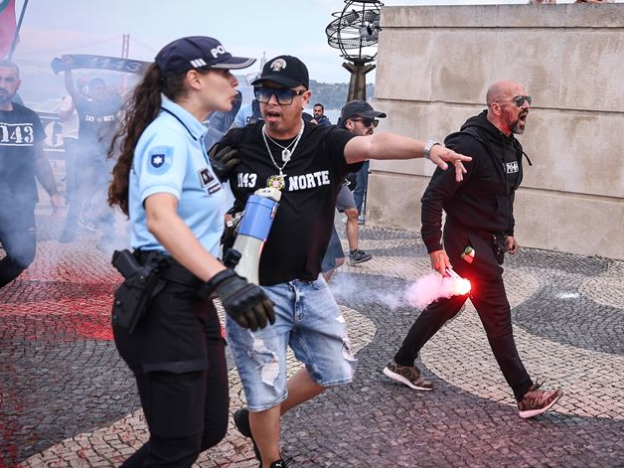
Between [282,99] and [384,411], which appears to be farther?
[384,411]

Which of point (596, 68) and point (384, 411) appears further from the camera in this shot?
point (596, 68)

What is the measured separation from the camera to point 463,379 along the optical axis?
4.79 m

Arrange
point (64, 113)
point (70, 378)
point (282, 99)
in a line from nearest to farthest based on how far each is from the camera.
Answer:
point (282, 99) < point (70, 378) < point (64, 113)

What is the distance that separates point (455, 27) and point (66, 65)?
5.18m

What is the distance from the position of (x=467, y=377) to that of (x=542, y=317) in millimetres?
1880

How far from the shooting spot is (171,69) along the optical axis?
2.51 m

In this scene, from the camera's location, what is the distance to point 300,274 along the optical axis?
3.20 meters

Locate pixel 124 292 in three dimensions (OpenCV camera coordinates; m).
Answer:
(-0.58, 0.18, 2.36)

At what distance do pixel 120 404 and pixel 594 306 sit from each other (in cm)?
458

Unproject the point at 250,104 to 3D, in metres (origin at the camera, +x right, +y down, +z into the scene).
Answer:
(-0.75, -1.59, 9.26)

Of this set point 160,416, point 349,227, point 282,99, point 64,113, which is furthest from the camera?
point 64,113

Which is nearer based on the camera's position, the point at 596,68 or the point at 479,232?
the point at 479,232

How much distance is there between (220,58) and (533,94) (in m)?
8.07

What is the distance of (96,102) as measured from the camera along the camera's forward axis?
9.70 m

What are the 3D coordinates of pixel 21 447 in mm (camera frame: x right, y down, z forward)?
(-1362, 1003, 3585)

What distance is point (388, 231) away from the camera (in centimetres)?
1091

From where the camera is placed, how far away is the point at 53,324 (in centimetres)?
562

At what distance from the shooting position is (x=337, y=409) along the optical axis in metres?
4.21

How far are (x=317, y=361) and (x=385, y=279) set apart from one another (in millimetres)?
4391

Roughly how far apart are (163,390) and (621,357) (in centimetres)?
403

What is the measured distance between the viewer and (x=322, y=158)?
10.7ft

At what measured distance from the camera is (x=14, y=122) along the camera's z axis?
5571 mm
